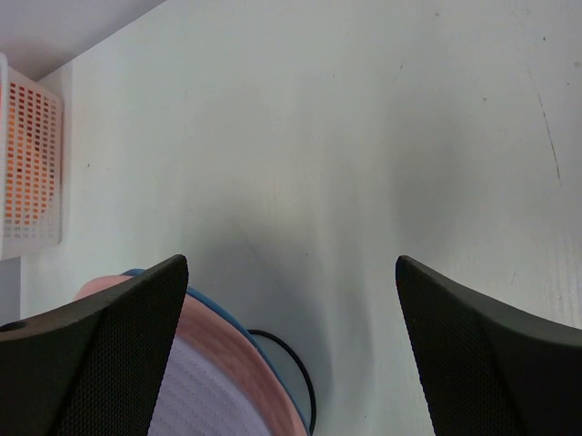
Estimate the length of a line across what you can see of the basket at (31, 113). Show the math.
Real size ~ 28.6 cm
Opposite edges: (30, 81), (30, 252)
Apparent size = 252 - 81 = 171 px
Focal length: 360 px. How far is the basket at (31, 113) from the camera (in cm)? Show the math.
Distance from the camera = focal length * real size / apparent size = 360 * 28.6 / 171 = 60.2 cm
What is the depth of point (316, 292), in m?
0.361
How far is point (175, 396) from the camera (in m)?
0.204
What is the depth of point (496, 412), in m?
0.076
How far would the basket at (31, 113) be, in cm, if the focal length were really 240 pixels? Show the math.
Distance from the camera = focal length * real size / apparent size = 240 * 28.6 / 171 = 40.1 cm
